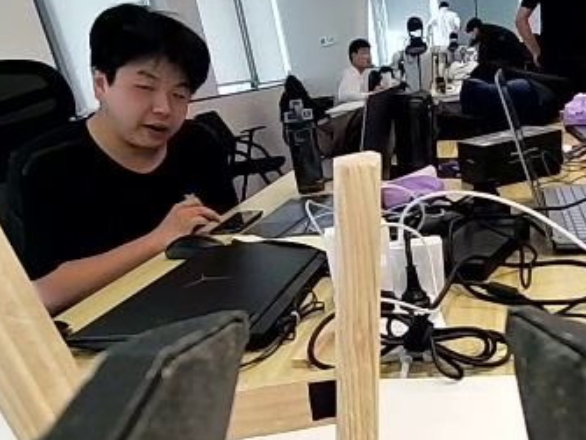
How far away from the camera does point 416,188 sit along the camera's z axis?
101.3 centimetres

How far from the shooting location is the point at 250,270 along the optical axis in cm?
80.5

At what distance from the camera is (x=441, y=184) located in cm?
100.1

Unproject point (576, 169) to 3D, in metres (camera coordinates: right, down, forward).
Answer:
(0.639, -0.119, 1.151)

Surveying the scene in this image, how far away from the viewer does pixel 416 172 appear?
1089 mm

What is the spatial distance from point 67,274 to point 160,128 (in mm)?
312

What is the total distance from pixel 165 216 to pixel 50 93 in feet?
1.56

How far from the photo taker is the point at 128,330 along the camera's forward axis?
675 millimetres

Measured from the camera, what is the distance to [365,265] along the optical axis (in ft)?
0.70

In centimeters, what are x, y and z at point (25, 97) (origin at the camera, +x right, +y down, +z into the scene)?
(-60.1, -27.1, 138.1)

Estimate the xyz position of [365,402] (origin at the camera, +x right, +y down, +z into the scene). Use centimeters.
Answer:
(3.1, 7.8, 21.9)

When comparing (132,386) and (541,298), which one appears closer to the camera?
(132,386)

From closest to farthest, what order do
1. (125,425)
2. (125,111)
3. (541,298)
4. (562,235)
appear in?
(125,425) < (541,298) < (562,235) < (125,111)

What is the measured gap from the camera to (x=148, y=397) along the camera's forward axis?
6.8 cm

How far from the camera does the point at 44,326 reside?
0.26 metres

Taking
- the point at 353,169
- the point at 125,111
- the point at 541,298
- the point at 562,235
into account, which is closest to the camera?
the point at 353,169

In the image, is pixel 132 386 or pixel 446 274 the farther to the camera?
pixel 446 274

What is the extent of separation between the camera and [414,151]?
44.50 inches

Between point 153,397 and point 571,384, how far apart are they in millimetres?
56

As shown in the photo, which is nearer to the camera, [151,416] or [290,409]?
[151,416]

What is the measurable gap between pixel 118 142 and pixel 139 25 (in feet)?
0.77

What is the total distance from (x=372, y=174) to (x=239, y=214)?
1075mm

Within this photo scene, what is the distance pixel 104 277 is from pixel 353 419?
889 millimetres
